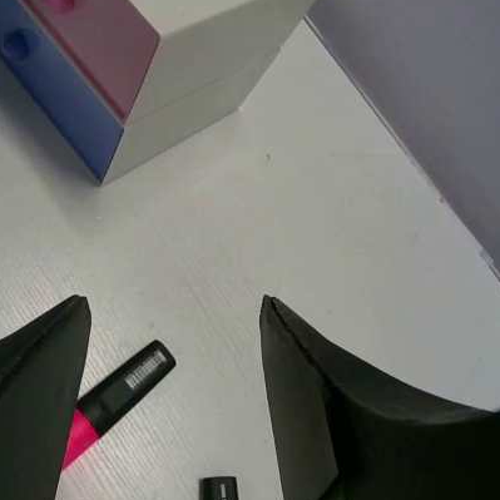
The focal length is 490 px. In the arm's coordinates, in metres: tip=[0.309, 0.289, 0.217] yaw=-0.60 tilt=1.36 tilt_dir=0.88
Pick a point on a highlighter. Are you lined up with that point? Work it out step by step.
Highlighter: pixel (103, 406)
Going straight down, the gripper lands at: (72, 405)
Offset right in the image: about 0.017 m
Offset up in the image: about -0.002 m
Image right, in the arm's axes = (cos(yaw), sin(yaw)) = (cos(-0.60), sin(-0.60)) = (0.825, -0.565)
Image up, in the arm's axes = (-sin(yaw), cos(yaw)) = (0.565, 0.825)
Move = offset right * image right + offset up * image up = 0.017 * (0.825, -0.565) + (-0.002) * (0.565, 0.825) = (0.013, -0.011) m
Target = tip + move = (0.309, 0.289) + (0.013, -0.011) = (0.322, 0.278) m
Distance to move = sqrt(0.013^2 + (-0.011)^2) = 0.017 m
Lined up (within 0.02 m)? 0.017 < 0.02, so yes
